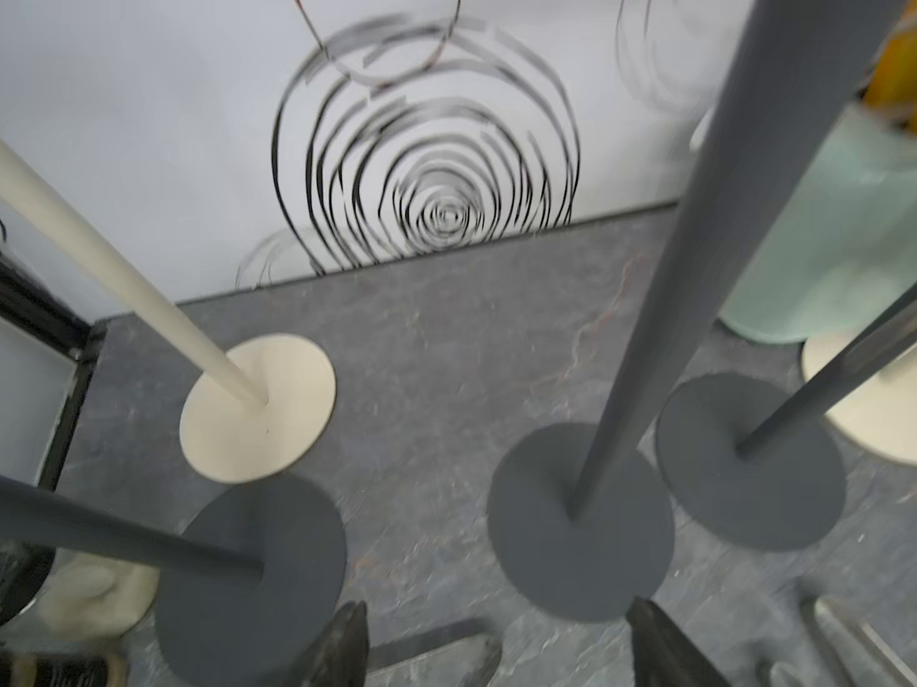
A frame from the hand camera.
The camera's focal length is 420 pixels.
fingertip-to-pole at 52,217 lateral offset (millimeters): 225 left
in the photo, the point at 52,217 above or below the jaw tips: above
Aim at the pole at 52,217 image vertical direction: up
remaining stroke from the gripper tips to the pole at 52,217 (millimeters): 162
